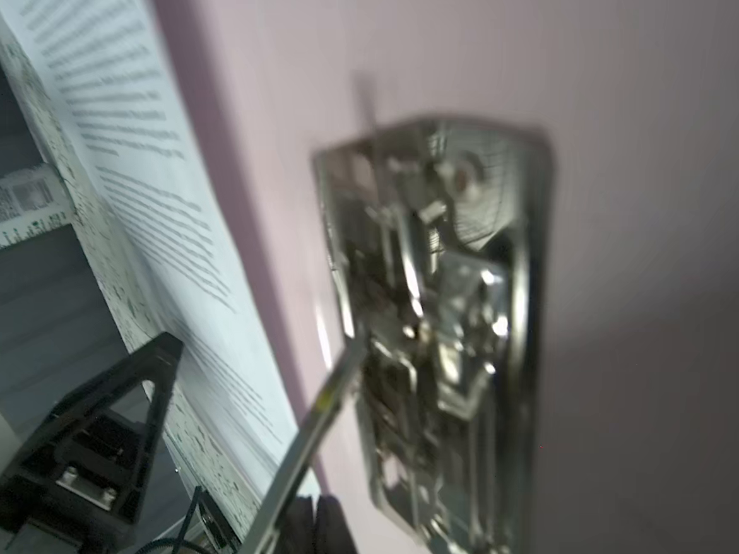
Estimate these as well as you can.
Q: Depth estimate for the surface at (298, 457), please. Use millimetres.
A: about 89 millimetres
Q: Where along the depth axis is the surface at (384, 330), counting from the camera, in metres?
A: about 0.082 metres
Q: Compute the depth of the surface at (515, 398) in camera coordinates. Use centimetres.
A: about 6.9 centimetres
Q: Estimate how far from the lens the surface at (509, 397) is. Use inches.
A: about 2.7 inches
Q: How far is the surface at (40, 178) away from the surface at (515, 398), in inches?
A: about 17.4 inches
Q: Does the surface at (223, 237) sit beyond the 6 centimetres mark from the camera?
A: yes
